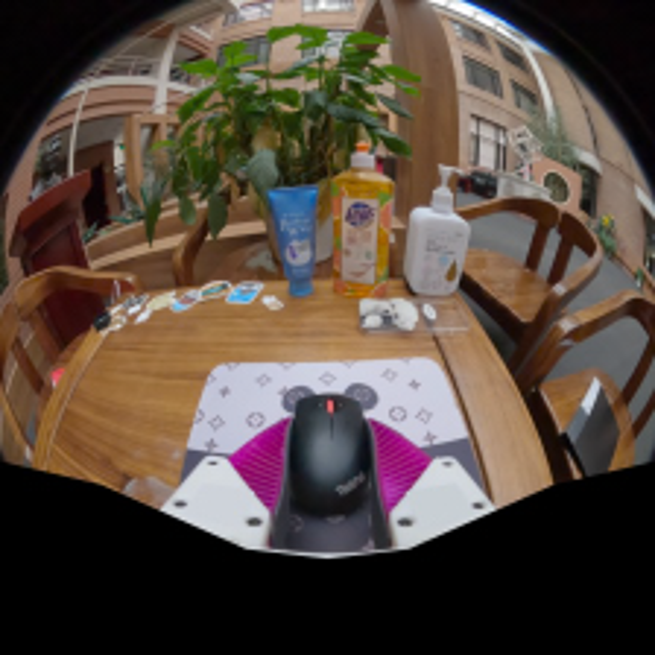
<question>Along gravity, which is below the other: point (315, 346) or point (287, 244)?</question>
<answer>Point (315, 346).</answer>
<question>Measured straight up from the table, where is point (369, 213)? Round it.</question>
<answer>13 cm.</answer>
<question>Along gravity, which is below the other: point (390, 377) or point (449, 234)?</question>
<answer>Point (390, 377).</answer>
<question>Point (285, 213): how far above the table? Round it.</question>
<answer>13 cm.</answer>
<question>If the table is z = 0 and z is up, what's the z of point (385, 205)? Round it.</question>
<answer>14 cm.</answer>
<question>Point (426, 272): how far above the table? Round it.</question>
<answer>4 cm.</answer>
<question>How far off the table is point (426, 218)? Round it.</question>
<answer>12 cm.</answer>
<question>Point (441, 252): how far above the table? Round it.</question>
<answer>8 cm.</answer>
